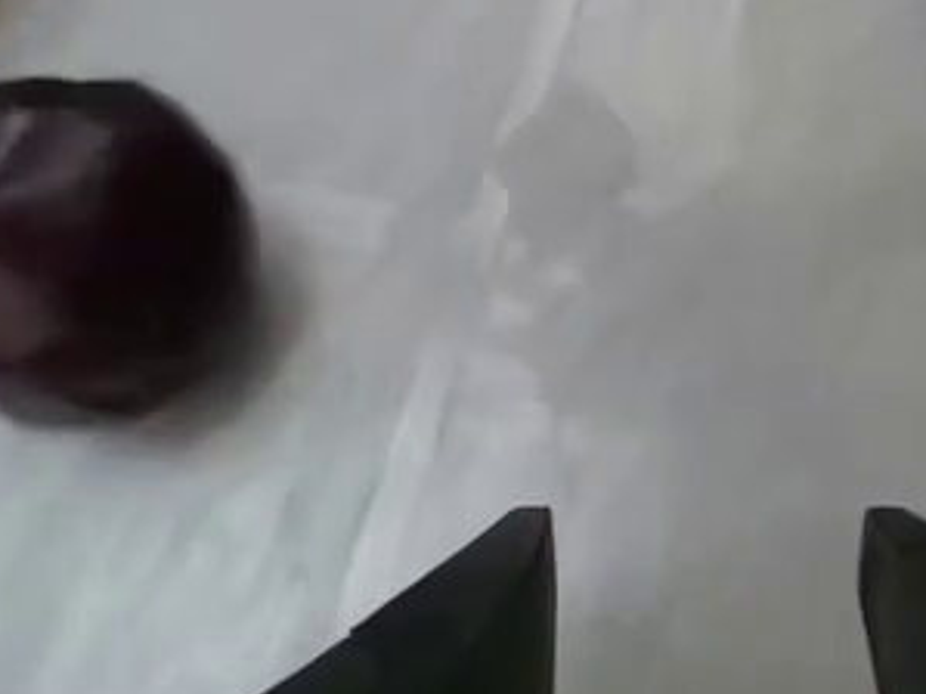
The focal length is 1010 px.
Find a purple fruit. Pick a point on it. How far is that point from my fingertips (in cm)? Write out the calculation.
Where the fingertips would meet: at (709, 561), depth ~ 11.0 cm
Purple fruit: at (72, 237), depth ~ 16.7 cm
Ahead = object depth - fingertip depth = 16.7 - 11.0 = 5.7 cm
Right of the fingertips ~ -10.1 cm
Down from the fingertips ~ -4.4 cm
Total distance = sqrt(ahead**2 + right**2 + down**2) = sqrt(5.7**2 + (-10.1)**2 + (-4.4)**2) = 12.4 cm
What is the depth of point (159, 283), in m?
0.177
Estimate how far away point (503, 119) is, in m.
0.235
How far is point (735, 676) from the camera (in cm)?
20.6
